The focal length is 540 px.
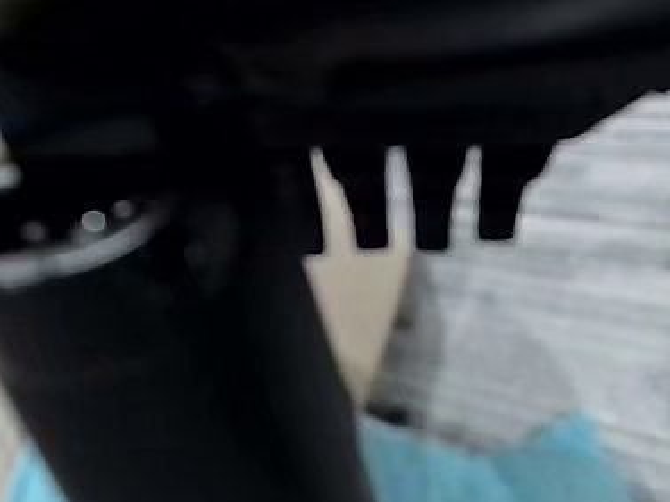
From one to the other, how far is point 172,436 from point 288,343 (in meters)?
0.019

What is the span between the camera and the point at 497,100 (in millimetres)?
59

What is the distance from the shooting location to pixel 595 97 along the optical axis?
0.192 ft

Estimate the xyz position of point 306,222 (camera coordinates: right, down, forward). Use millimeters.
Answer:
(-6, -6, 120)

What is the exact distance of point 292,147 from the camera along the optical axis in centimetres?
7.6

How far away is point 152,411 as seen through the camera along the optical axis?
0.074 metres

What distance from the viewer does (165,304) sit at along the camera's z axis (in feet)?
0.226

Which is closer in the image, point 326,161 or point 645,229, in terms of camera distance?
point 326,161

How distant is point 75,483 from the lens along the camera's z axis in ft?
0.265

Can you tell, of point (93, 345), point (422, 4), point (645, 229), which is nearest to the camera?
point (422, 4)

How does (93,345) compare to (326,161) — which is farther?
(326,161)

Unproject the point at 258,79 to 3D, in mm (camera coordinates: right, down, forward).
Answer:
(-8, -18, 58)

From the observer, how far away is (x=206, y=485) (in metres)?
0.081

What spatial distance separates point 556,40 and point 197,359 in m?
0.057

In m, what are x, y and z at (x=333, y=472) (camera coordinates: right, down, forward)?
(0.000, 0.039, 0.096)

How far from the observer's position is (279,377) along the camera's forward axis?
8.2 cm

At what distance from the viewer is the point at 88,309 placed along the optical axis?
2.63 inches

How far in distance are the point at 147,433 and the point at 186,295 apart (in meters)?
0.020

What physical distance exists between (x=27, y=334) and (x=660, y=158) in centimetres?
54.0

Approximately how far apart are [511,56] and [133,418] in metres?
0.063

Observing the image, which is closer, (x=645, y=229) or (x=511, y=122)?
(x=511, y=122)

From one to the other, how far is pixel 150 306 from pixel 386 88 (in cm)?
3.8

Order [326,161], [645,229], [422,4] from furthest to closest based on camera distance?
[645,229], [326,161], [422,4]
